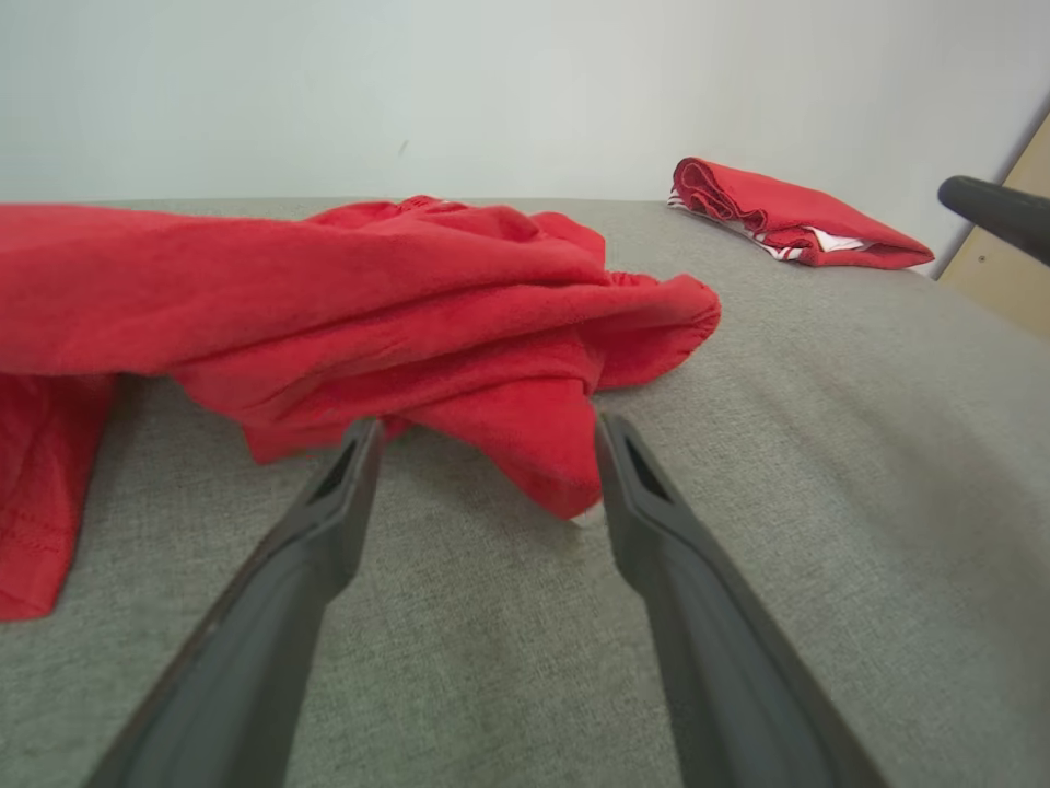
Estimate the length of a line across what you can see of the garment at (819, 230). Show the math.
True span ≈ 24.0 cm
Opposite edges: (672, 188), (927, 261)
Span in pixels = sqrt((927 - 672)^2 + (261 - 188)^2) = 265 px
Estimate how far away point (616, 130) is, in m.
0.60
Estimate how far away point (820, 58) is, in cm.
61.7
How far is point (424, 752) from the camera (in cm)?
12.0
